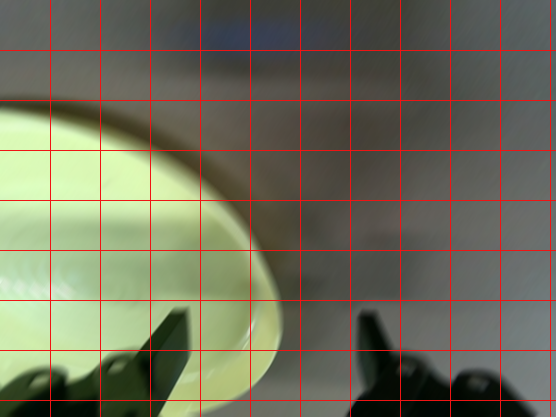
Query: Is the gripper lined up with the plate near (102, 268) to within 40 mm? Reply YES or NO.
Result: NO.
